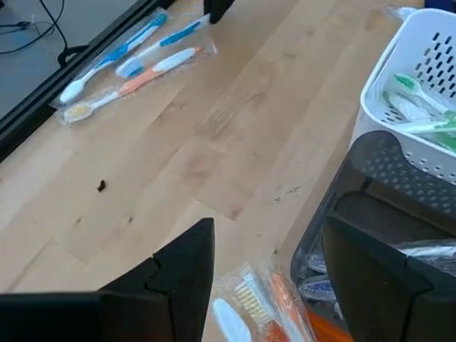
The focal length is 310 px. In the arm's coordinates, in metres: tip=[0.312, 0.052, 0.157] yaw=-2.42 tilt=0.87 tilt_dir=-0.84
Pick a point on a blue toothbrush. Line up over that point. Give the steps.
Blue toothbrush: at (131, 67)
Going straight down, the gripper lands at: (257, 277)
Error right in the image ≈ -0.143 m
Error up in the image ≈ 0.262 m
Image right, in the arm's axes = (cos(yaw), sin(yaw)) = (cos(-2.42), sin(-2.42)) = (-0.751, -0.661)
Image up, in the arm's axes = (-sin(yaw), cos(yaw)) = (0.661, -0.751)
Move = error right × image right + error up × image up = -0.143 × (-0.751, -0.661) + 0.262 × (0.661, -0.751) = (0.281, -0.102) m
Goal = tip + move = (0.312, 0.052) + (0.281, -0.102) = (0.593, -0.050) m
Distance to move = √(0.281² + (-0.102)²) = 0.299 m
Already lined up (within 0.02 m)? 0.299 ≥ 0.02, so no
